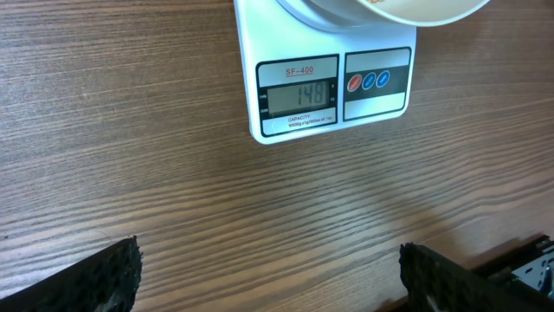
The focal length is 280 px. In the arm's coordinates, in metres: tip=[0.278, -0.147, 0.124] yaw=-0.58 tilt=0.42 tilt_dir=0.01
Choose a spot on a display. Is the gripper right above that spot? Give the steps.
Display: at (299, 96)
Going straight down, the gripper lands at: (215, 162)
Error right in the image ≈ 0.062 m
Error up in the image ≈ 0.051 m
Image right, in the arm's axes = (cos(yaw), sin(yaw)) = (cos(-0.58), sin(-0.58)) = (0.836, -0.548)
Image up, in the arm's axes = (-sin(yaw), cos(yaw)) = (0.548, 0.836)
Move = error right * image right + error up * image up = 0.062 * (0.836, -0.548) + 0.051 * (0.548, 0.836) = (0.080, 0.009) m
New position = tip + move = (0.278, -0.147) + (0.080, 0.009) = (0.358, -0.138) m
Length of the move = sqrt(0.080^2 + 0.009^2) = 0.081 m
Lined up (within 0.02 m)? 0.081 >= 0.02, so no
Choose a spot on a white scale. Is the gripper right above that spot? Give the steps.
White scale: at (327, 64)
Going straight down, the gripper lands at: (215, 162)
Error right in the image ≈ 0.084 m
Error up in the image ≈ 0.075 m
Image right, in the arm's axes = (cos(yaw), sin(yaw)) = (cos(-0.58), sin(-0.58)) = (0.836, -0.548)
Image up, in the arm's axes = (-sin(yaw), cos(yaw)) = (0.548, 0.836)
Move = error right * image right + error up * image up = 0.084 * (0.836, -0.548) + 0.075 * (0.548, 0.836) = (0.111, 0.017) m
New position = tip + move = (0.278, -0.147) + (0.111, 0.017) = (0.389, -0.130) m
Length of the move = sqrt(0.111^2 + 0.017^2) = 0.112 m
Lined up (within 0.02 m)? 0.112 >= 0.02, so no
